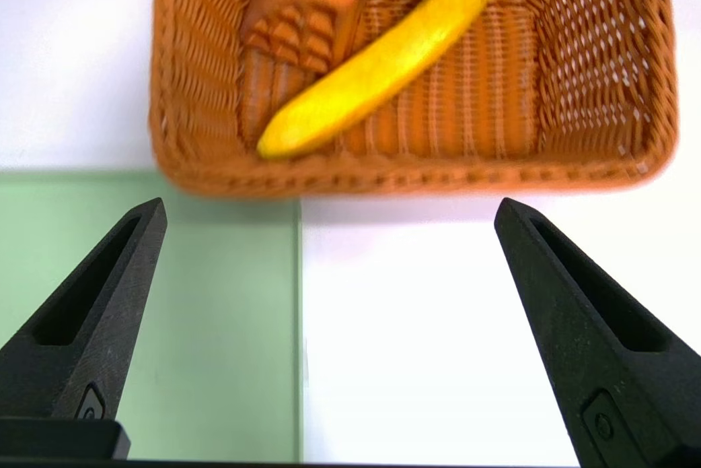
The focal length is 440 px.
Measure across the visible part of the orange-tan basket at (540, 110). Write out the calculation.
True size ≈ 29.2 cm
Opposite edges: (151, 91), (675, 91)
Apparent size = 675 - 151 = 524 px
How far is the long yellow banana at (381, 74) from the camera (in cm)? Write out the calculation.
True size ≈ 3.8 cm
Opposite edges: (363, 50), (396, 93)
Apparent size = √((396 - 363)² + (93 - 50)²) = 54 px
Depth = focal length × true size / apparent size = 440 × 3.8 / 54 = 31.0 cm
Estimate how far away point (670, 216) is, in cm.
31.7
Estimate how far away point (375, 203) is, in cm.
33.0
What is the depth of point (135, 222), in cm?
10.7
